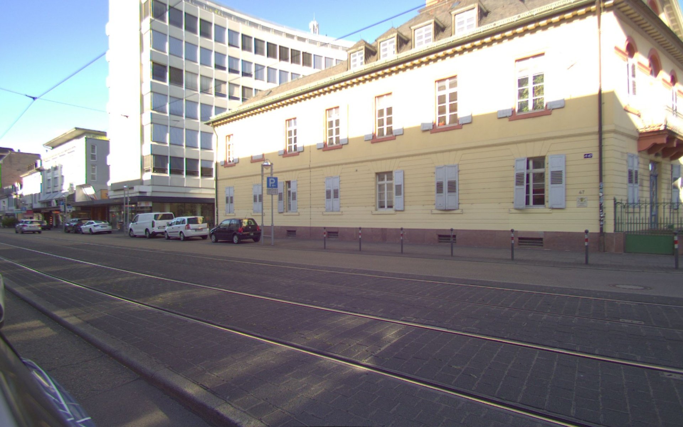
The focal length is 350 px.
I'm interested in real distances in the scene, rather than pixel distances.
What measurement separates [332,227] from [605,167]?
1315 cm

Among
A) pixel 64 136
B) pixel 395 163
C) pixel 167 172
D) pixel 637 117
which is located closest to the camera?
pixel 637 117

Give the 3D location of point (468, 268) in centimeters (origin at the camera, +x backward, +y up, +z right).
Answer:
(-1004, -155, 375)

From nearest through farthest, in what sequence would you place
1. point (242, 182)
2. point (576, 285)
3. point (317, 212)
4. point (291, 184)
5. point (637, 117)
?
point (576, 285) → point (637, 117) → point (317, 212) → point (291, 184) → point (242, 182)

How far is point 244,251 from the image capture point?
16583 millimetres

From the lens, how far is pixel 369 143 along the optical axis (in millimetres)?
19327

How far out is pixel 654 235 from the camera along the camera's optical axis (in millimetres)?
12052

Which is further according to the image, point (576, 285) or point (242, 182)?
point (242, 182)

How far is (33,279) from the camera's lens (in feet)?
28.1

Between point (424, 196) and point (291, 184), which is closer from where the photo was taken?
point (424, 196)

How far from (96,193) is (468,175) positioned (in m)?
53.4

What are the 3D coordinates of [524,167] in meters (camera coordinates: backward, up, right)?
(-14.27, 1.75, 7.59)

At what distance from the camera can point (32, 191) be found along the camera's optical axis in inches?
2748

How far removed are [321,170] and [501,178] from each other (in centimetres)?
1028

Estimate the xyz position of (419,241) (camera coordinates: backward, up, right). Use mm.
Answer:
(-17397, -1367, 4086)

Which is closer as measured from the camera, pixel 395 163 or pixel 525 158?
pixel 525 158

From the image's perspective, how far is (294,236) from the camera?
2330cm

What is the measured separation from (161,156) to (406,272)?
118 ft

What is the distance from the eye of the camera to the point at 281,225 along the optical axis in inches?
938

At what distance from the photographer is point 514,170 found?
1471 centimetres

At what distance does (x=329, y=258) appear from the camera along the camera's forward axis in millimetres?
13312

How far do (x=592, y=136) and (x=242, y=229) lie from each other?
55.5 feet

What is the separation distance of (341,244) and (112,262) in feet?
34.0
